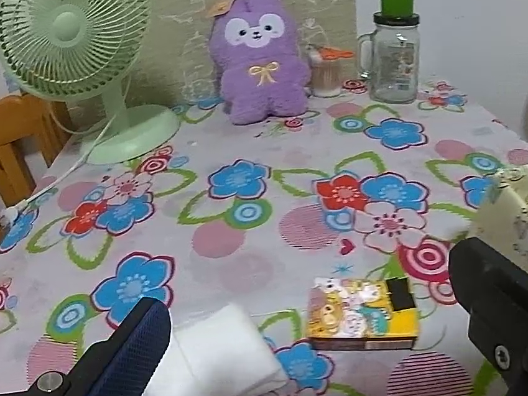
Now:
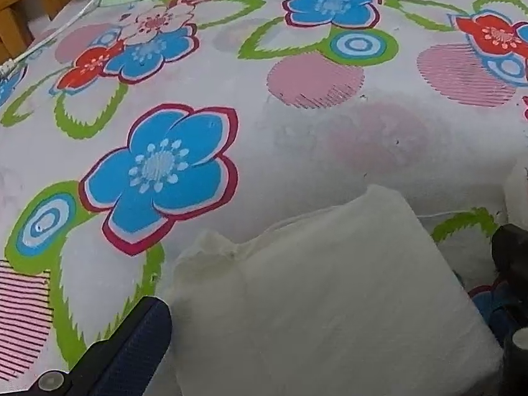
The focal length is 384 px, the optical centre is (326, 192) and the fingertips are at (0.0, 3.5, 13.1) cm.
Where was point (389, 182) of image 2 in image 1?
[242, 299]
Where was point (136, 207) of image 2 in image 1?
[122, 310]
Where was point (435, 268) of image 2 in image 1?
[249, 335]
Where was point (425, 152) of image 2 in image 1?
[269, 281]
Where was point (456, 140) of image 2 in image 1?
[288, 273]
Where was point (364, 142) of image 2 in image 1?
[238, 277]
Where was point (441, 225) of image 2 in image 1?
[269, 318]
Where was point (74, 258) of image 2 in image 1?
[90, 335]
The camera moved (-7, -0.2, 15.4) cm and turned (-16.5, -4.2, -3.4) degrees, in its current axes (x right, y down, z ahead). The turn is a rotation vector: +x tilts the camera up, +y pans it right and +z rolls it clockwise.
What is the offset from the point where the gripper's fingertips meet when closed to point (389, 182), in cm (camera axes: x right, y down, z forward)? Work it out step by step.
Same point in image 1: (242, 299)
Lens distortion: small
With the camera's turn undone = (242, 299) rotated by (16.5, 4.2, 3.4) degrees = (271, 181)
Shift in x = 271 - 389 = -118 px
Pixels from centre = 271 - 326 = -55 px
Depth = (focal length * move right - pixels from centre * move ahead) / shift = (384 * (-7) - (-55) * 15.4) / (-118) = (-2688 - (-847)) / (-118) = -1841 / (-118) = 15.6 cm
Right of the camera = (x - centre x) * depth / focal length = (389 - 326) * 15.6 / 384 = 2.6 cm
Down from the camera = (y - centre y) * depth / focal length = (182 - 192) * 15.6 / 384 = -0.4 cm
From the fingertips = (right, down, depth) - fingertips = (2.6, -0.4, 15.6) - (0.0, 3.5, 13.1) = (2.6, -3.9, 2.5) cm
Between the fingers? no
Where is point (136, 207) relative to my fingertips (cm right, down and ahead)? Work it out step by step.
Same point in image 1: (122, 310)
Lens distortion: too large to triangulate
Estimated depth: about 15.6 cm
Right of the camera: about -8.5 cm
Down from the camera: about 0.7 cm
From the fingertips = (right, down, depth) - fingertips = (-8.5, 0.7, 15.6) - (0.0, 3.5, 13.1) = (-8.5, -2.8, 2.5) cm
Between the fingers? no
